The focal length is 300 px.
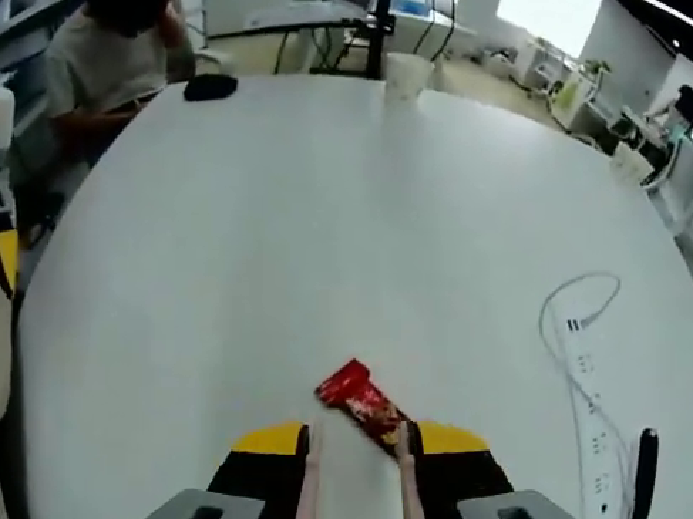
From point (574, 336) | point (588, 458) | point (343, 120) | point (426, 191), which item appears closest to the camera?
point (588, 458)

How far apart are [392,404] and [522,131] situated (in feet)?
1.84

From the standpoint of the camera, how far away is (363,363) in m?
0.20

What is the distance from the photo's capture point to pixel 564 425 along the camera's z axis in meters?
0.18

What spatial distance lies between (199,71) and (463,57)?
403.0 centimetres

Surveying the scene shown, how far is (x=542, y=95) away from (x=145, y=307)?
457.8 cm

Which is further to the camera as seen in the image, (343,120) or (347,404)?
(343,120)

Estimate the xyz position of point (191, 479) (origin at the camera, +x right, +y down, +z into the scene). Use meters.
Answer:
(-0.106, 0.142, 0.140)

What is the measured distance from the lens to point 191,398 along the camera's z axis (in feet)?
0.57

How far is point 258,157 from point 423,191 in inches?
7.49

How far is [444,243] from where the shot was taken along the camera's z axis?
0.28m

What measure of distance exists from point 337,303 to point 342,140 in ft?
0.74

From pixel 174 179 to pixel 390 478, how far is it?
13.87 inches

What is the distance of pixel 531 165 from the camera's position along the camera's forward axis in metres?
0.40

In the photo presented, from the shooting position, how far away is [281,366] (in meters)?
0.20

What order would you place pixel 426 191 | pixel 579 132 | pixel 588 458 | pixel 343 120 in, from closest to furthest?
pixel 588 458
pixel 426 191
pixel 343 120
pixel 579 132

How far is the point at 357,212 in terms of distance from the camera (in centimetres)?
28.7

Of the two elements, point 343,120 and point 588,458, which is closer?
point 588,458

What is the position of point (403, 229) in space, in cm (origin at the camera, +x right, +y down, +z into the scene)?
(5.3, -2.9, 28.1)

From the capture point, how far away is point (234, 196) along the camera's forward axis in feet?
0.93

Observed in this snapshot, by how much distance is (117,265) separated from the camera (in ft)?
0.74

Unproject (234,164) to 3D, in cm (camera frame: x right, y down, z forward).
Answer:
(-12.7, -10.9, 31.5)
